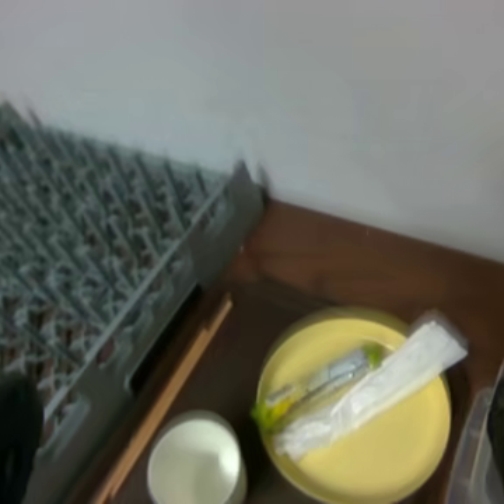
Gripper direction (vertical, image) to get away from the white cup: up.
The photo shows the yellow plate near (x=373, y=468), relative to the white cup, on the right.
